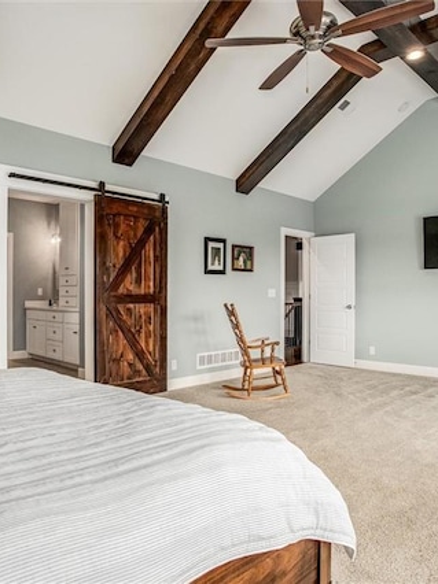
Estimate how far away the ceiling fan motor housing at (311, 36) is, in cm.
302.3
